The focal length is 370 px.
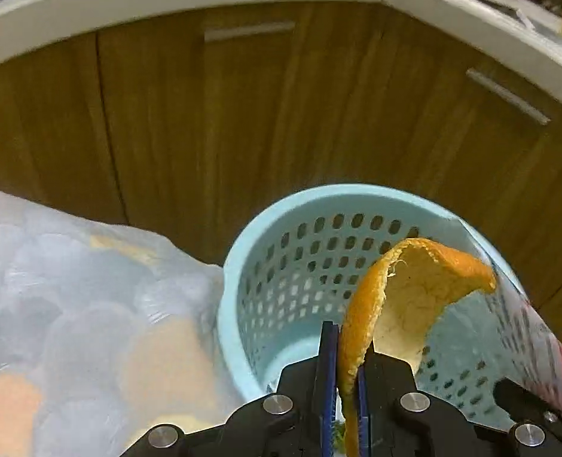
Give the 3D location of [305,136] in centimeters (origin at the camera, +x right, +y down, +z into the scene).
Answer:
(4.4, -17.4, 68.0)

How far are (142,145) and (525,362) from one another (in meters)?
0.471

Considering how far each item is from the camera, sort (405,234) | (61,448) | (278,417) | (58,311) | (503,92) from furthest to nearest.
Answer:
(503,92) → (405,234) → (58,311) → (61,448) → (278,417)

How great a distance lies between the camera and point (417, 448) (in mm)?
62

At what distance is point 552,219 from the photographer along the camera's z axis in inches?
17.59

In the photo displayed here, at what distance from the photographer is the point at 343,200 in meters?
0.345

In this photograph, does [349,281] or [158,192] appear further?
[158,192]

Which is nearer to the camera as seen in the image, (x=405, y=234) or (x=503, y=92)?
(x=405, y=234)

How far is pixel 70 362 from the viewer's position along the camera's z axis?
151mm

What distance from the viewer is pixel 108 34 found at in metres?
0.322

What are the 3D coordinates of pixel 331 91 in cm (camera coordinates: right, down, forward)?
(8.5, -25.1, 63.5)

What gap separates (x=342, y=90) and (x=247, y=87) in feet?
0.721

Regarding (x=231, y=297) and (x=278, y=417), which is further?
(x=231, y=297)

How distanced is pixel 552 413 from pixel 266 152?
58.2 cm

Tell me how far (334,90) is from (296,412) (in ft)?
2.104

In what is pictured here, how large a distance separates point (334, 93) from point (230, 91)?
231 millimetres

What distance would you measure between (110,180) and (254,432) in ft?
1.499

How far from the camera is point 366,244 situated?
0.389 m

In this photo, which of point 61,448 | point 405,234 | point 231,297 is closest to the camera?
point 61,448

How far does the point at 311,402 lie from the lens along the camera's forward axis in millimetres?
80

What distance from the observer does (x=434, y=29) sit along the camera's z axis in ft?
1.569

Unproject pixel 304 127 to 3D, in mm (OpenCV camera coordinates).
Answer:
(39, -185, 660)

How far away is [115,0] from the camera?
29.2 cm
